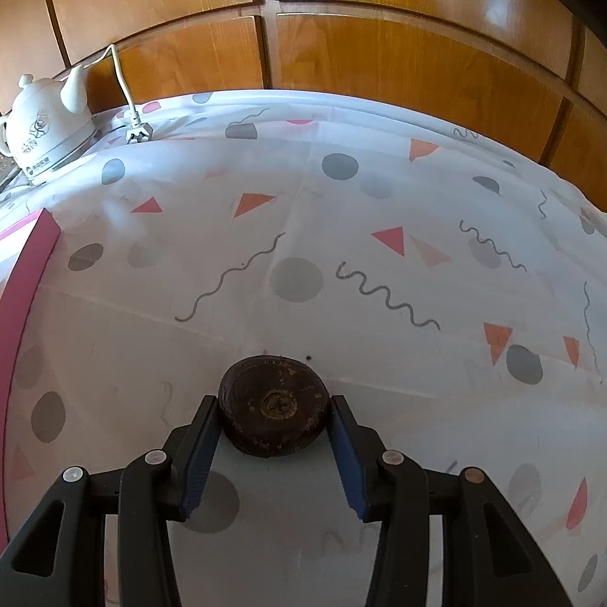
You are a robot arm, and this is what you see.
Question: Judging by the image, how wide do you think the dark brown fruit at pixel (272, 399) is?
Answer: approximately 4.3 cm

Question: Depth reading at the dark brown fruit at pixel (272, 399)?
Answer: approximately 10.8 cm

